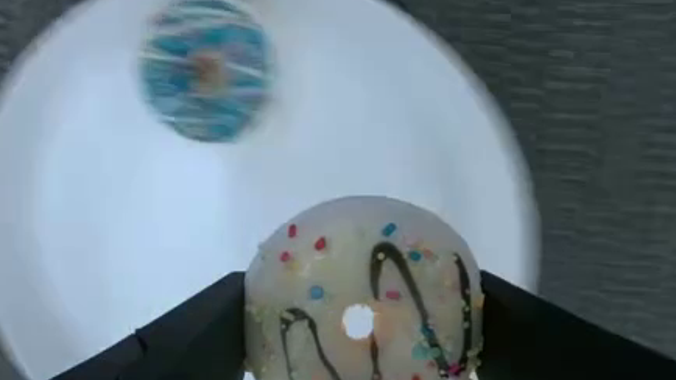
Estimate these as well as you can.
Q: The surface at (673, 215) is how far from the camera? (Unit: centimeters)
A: About 18.6 cm.
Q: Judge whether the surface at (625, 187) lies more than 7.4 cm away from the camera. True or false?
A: True.
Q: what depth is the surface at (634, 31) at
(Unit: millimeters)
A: About 173 mm.
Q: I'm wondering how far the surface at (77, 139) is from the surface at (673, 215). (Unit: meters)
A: About 0.216 m.
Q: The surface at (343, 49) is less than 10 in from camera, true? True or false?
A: True.
